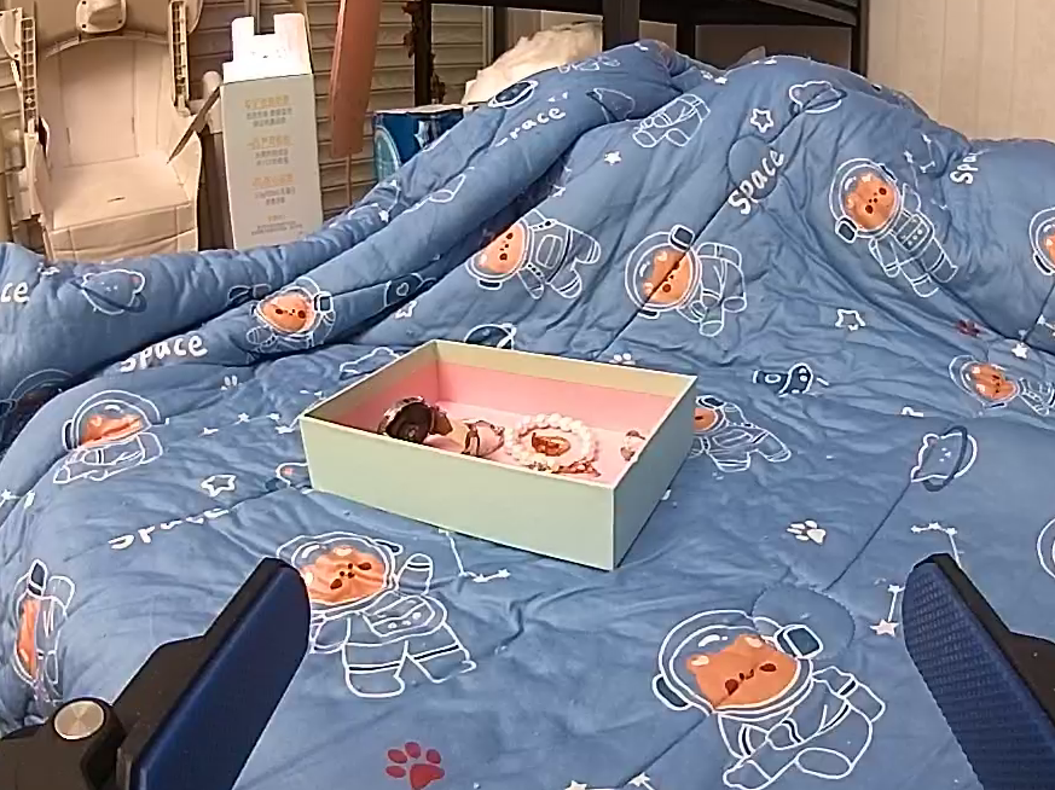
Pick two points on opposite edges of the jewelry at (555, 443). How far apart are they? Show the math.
True size ≈ 5.7 cm
Endpoints: (509, 443), (596, 443)
Apparent size = 596 - 509 = 87 px
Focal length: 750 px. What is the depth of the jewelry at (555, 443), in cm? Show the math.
Depth = focal length · true size / apparent size = 750 · 5.7 / 87 = 49.1 cm
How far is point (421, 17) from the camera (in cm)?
118.1
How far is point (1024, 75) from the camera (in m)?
1.220
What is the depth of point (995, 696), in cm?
7.7
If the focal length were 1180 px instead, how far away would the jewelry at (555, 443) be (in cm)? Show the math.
Depth = focal length · true size / apparent size = 1180 · 5.7 / 87 = 77.3 cm
